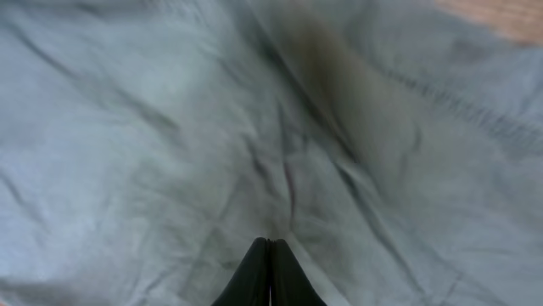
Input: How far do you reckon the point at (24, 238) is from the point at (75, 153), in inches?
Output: 3.1
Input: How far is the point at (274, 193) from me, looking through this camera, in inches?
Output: 6.9
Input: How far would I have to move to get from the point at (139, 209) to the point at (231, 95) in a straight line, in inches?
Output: 4.0
